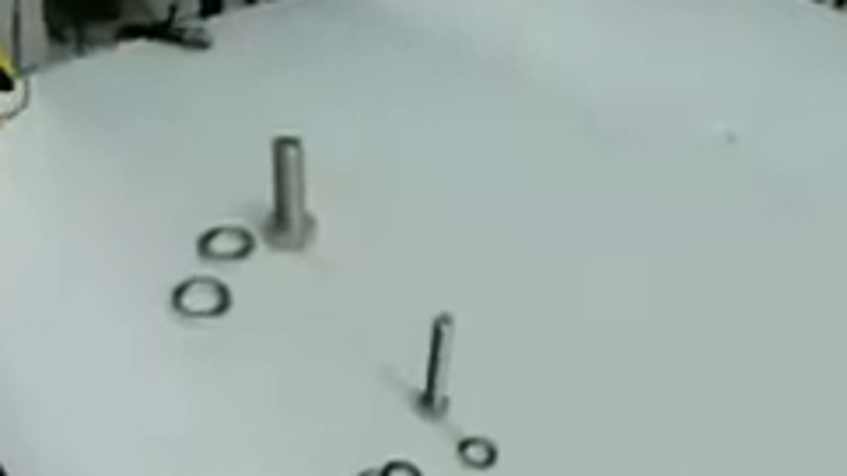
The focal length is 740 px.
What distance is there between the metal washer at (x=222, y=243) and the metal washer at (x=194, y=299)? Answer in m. 0.053 m
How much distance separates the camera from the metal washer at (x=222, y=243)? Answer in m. 0.445 m
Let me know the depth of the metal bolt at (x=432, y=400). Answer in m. 0.342 m
